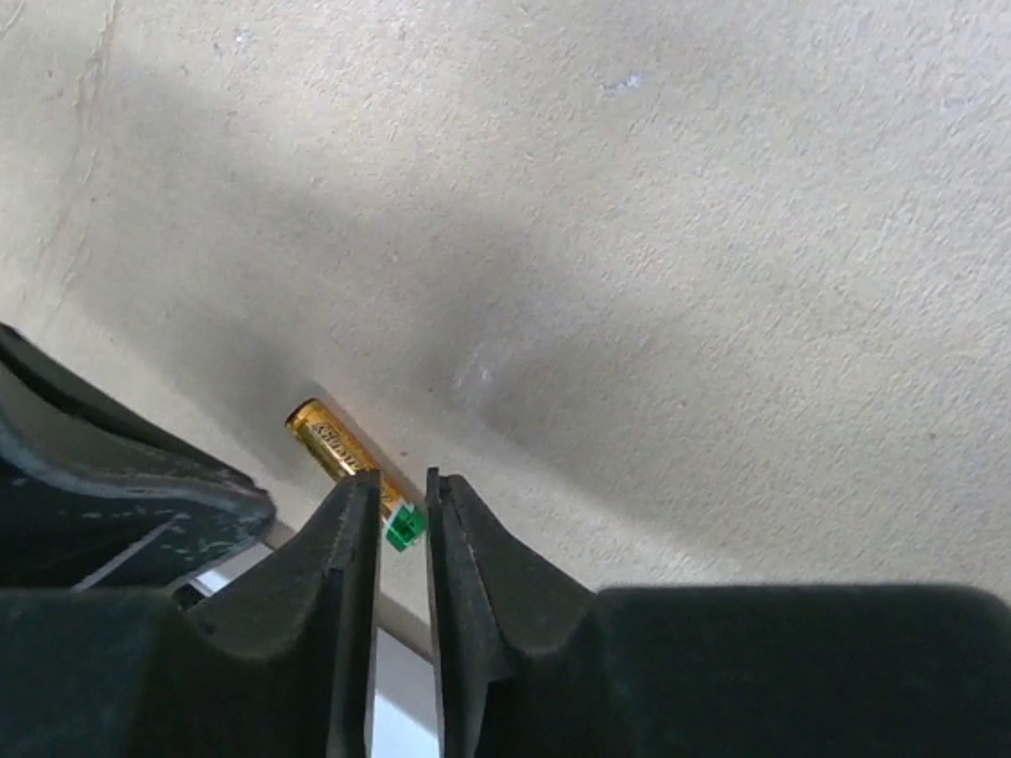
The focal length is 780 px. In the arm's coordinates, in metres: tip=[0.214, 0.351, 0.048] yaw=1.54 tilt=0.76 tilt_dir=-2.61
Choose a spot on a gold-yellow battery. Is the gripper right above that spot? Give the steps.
Gold-yellow battery: at (318, 427)
Where the gripper would land: (473, 426)
Gap right in the image ~ -0.036 m
Gap up in the image ~ -0.003 m
Image right, in the arm's axes = (cos(yaw), sin(yaw)) = (cos(1.54), sin(1.54)) = (0.031, 1.000)
Image up, in the arm's axes = (-sin(yaw), cos(yaw)) = (-1.000, 0.031)
Move = gap right * image right + gap up * image up = -0.036 * (0.031, 1.000) + (-0.003) * (-1.000, 0.031) = (0.002, -0.036) m
Target = tip + move = (0.214, 0.351) + (0.002, -0.036) = (0.216, 0.315) m
Length of the move = sqrt(0.002**2 + (-0.036)**2) = 0.036 m
Lined up (within 0.02 m)? 0.036 >= 0.02, so no
